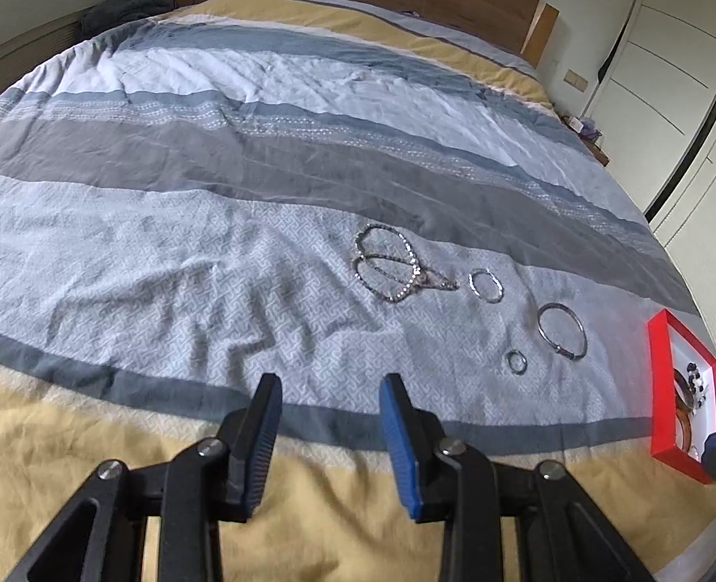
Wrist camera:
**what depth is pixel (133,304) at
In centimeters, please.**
20.1

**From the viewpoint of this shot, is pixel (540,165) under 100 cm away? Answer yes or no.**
Yes

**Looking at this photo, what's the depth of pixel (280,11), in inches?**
35.1

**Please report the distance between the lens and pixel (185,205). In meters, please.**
0.270

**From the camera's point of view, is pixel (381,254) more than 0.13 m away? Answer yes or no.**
Yes

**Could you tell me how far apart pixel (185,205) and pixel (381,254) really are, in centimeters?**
18.1

